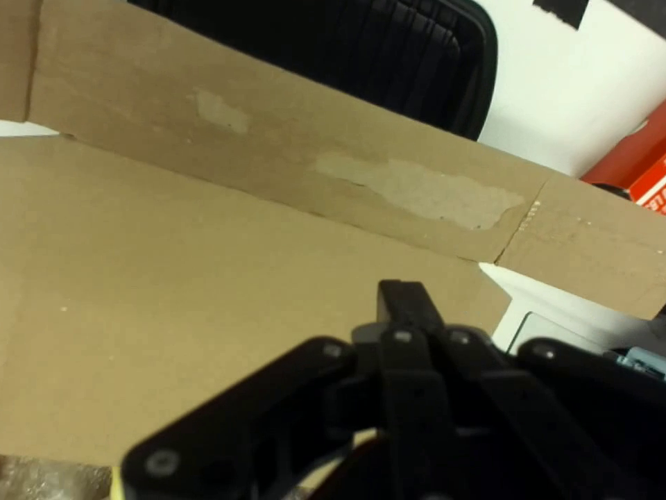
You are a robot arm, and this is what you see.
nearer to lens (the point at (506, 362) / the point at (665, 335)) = point at (506, 362)
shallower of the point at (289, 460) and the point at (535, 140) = point at (289, 460)
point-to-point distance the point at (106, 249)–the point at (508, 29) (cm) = 34.4
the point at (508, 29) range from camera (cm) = 40.4
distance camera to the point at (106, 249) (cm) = 21.7
